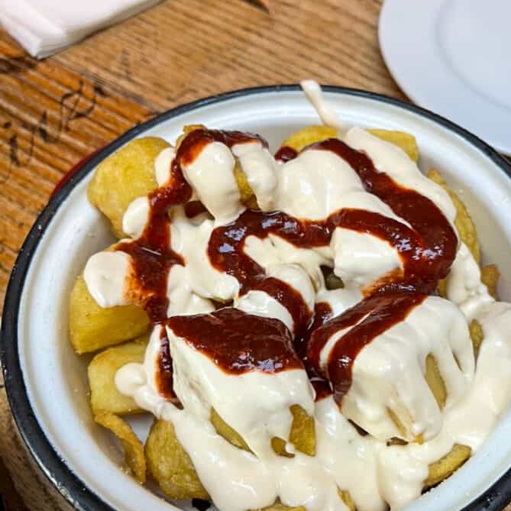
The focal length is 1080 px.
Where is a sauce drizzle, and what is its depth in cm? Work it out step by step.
Location: (231, 260)
Edges: (128, 278), (452, 262)
Size in the image = √((452 - 128)² + (278 - 262)²) = 324 px
True size ≈ 9.4 cm
Distance from the camera = focal length · true size / size in the image = 1080 · 9.4 / 324 = 31.3 cm
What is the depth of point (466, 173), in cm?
35.1
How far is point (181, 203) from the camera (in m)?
0.331
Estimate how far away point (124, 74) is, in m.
0.463
